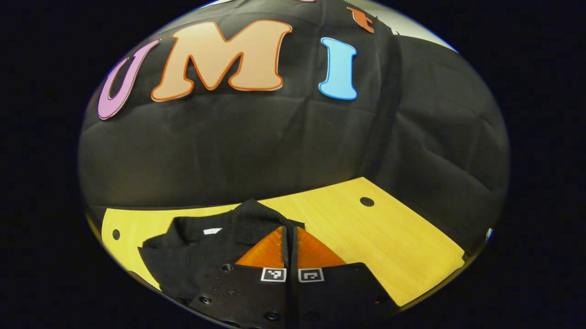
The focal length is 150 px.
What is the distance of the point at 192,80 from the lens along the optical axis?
0.712 ft

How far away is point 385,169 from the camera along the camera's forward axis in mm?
535

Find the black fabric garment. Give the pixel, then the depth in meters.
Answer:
(192,251), 0.196 meters

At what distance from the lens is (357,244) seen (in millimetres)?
264

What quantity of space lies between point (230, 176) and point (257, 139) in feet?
0.444

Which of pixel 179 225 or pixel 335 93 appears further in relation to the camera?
pixel 335 93

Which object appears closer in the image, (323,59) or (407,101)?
(323,59)

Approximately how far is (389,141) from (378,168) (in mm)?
150

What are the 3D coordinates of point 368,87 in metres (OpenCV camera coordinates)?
(0.262, -0.311, 0.382)

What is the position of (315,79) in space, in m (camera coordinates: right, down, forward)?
(0.063, -0.279, 0.337)

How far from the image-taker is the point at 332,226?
1.069ft

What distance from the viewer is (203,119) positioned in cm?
27.4

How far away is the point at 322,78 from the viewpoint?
1.118 ft

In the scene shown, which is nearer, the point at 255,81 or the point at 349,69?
the point at 255,81

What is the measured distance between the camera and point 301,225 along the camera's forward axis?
12.81 inches

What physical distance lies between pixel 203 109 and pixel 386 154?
640 mm

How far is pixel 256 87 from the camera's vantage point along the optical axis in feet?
0.978

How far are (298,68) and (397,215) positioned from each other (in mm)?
583
